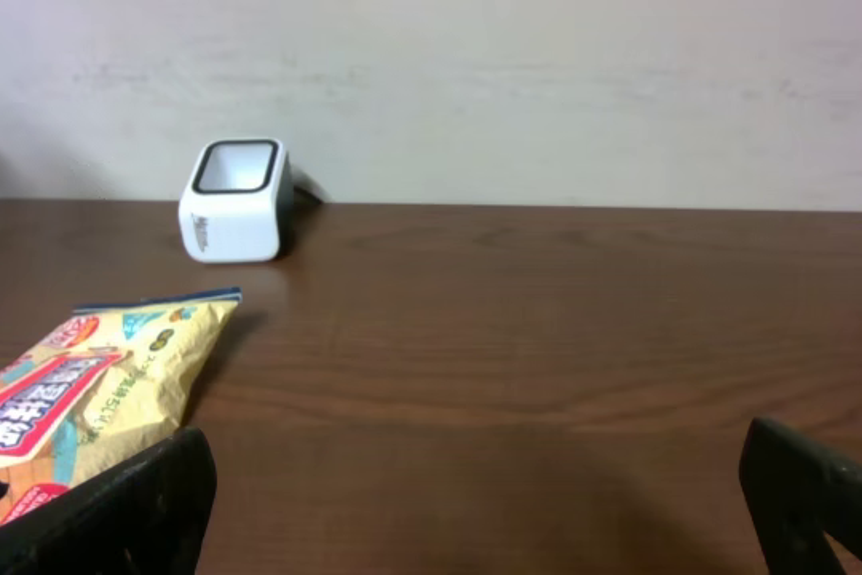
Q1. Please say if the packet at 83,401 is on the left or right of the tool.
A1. The answer is left.

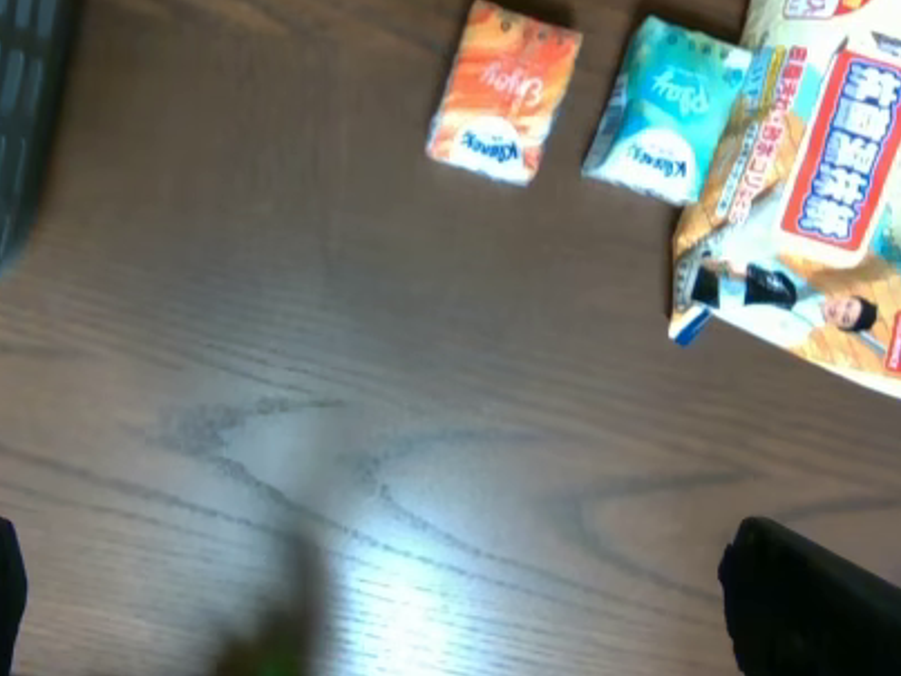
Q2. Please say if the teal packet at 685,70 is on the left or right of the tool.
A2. The answer is right.

